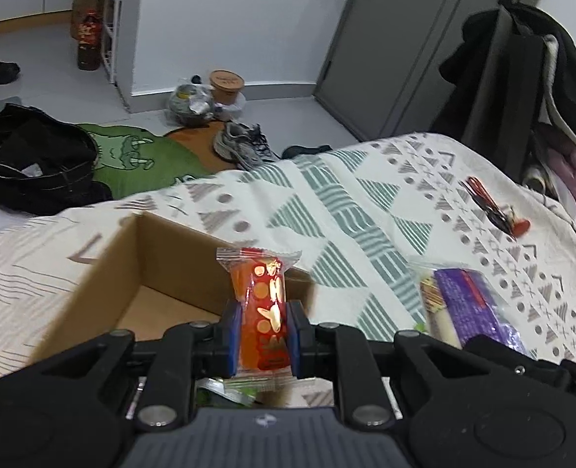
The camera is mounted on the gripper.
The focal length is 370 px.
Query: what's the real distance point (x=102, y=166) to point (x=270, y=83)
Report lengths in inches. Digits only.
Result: 33.6
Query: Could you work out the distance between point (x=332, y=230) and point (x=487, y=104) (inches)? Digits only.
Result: 22.5
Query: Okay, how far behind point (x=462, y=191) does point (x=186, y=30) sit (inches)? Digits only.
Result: 20.8
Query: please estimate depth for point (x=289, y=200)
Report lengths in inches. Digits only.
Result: 18.4
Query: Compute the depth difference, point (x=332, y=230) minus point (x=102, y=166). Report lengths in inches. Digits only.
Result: -22.0
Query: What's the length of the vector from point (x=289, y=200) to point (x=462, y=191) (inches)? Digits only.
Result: 13.4
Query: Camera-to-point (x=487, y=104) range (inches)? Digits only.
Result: 28.4
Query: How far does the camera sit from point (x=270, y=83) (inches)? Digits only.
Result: 60.2
